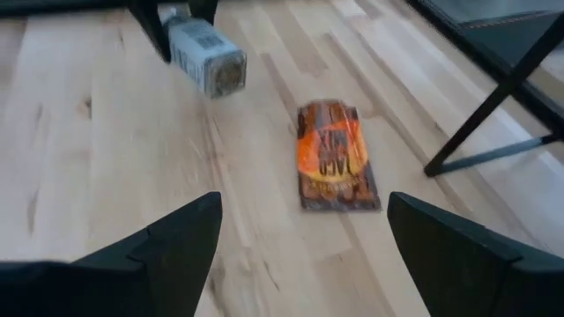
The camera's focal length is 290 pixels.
Operator: tool tip to the orange-red packet located at (x=337, y=185), distance please
No need to be exact.
Robot: 19 cm away.
